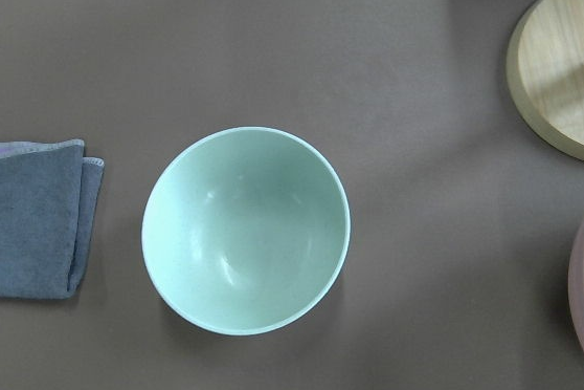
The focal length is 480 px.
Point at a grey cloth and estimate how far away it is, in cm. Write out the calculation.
Position in the image: (15, 219)
Endpoints: (25, 142), (25, 298)
Size in the image = 298 - 142 = 156 px
Actual size ≈ 12.9 cm
Distance = focal length * actual size / size in the image = 480 * 12.9 / 156 = 39.7 cm
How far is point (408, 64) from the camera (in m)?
0.375
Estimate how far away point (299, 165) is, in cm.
32.4
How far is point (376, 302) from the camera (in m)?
0.339
